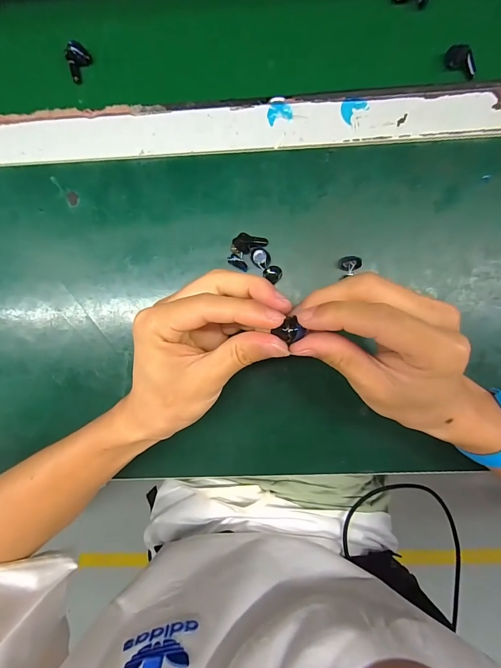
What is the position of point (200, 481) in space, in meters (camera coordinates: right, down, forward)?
(-0.071, 0.209, 0.479)

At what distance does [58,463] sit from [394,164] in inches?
14.59

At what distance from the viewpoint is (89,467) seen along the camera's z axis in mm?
251

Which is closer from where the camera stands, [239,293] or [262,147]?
[239,293]

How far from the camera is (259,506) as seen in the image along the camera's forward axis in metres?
0.42

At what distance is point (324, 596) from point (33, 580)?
24.4 centimetres

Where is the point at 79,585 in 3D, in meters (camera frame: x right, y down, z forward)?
(-0.156, 0.230, 0.309)

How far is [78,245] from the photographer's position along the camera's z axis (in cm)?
31.7

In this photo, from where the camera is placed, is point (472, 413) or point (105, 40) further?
point (105, 40)

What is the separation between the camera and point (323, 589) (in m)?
0.31

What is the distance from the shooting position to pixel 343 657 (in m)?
0.23

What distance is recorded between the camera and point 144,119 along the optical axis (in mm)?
313

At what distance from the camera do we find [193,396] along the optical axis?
0.692 feet

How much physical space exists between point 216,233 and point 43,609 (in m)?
0.32

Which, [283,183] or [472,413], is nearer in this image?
[472,413]

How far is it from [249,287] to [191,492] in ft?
1.25

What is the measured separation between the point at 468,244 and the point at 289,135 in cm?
18.7

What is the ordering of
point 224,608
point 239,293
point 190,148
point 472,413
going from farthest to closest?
point 190,148 → point 224,608 → point 472,413 → point 239,293

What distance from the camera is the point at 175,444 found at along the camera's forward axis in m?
0.57

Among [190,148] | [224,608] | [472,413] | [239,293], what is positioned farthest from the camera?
[190,148]

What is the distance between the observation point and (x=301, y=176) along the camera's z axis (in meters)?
0.31

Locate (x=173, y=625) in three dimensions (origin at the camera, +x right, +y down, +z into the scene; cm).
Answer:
(-5.8, 22.2, 25.7)

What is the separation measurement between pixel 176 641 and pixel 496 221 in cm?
42.0
